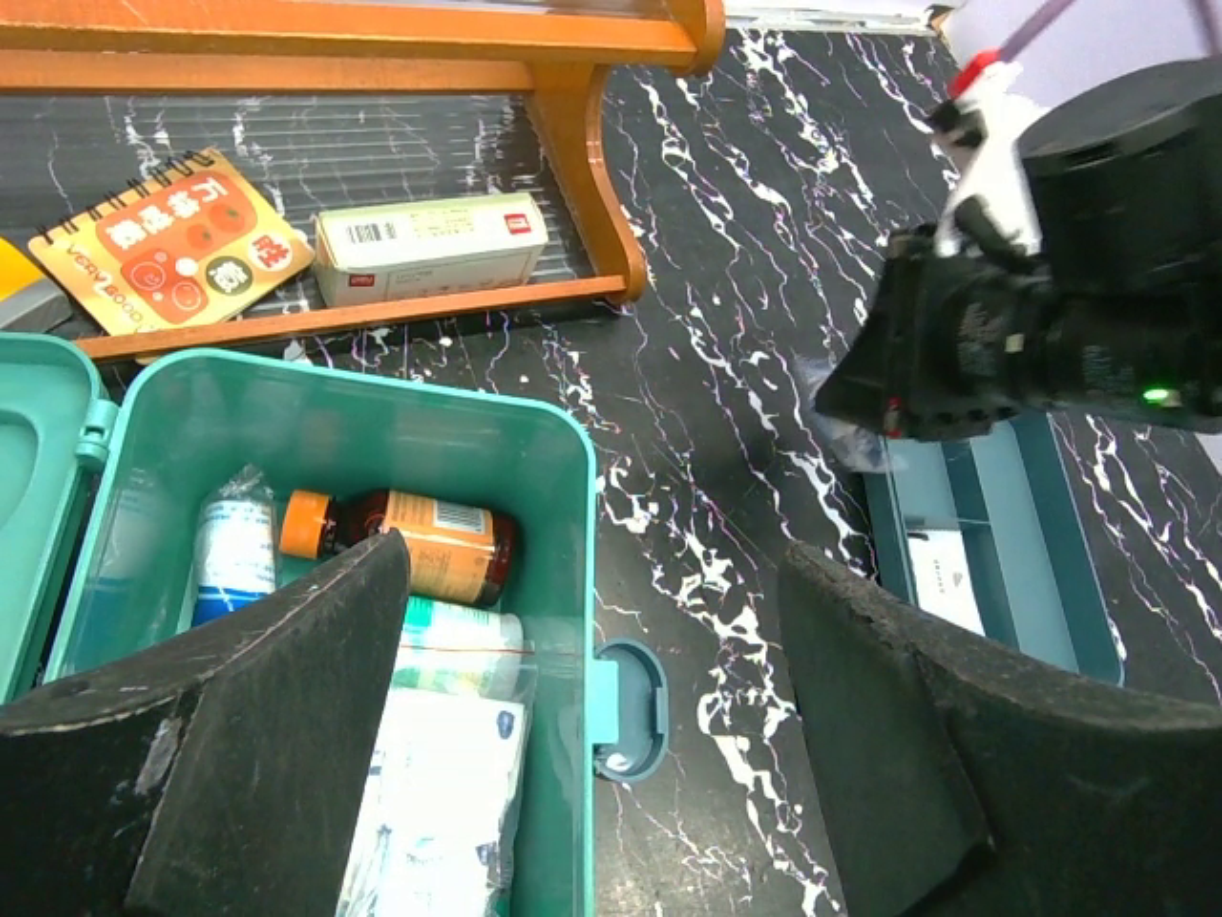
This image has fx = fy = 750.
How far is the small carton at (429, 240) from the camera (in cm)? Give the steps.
Physical size ≈ 4.6 cm
Opposite edges: (425, 203), (436, 294)
Size in pixels = √((436 − 425)² + (294 − 203)²) = 92 px
Depth = focal length × physical size / size in pixels = 750 × 4.6 / 92 = 37.5 cm
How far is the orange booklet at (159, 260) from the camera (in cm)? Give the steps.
Physical size ≈ 10.4 cm
Opposite edges: (83, 305), (265, 200)
Size in pixels = √((265 − 83)² + (305 − 200)²) = 210 px
Depth = focal length × physical size / size in pixels = 750 × 10.4 / 210 = 37.1 cm
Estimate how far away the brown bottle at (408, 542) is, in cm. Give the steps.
Physical size ≈ 9.8 cm
Opposite edges: (284, 515), (510, 565)
Size in pixels = √((510 − 284)² + (565 − 515)²) = 231 px
Depth = focal length × physical size / size in pixels = 750 × 9.8 / 231 = 31.8 cm
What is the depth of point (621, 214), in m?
0.447
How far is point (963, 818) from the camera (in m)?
0.074
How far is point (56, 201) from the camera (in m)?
0.378
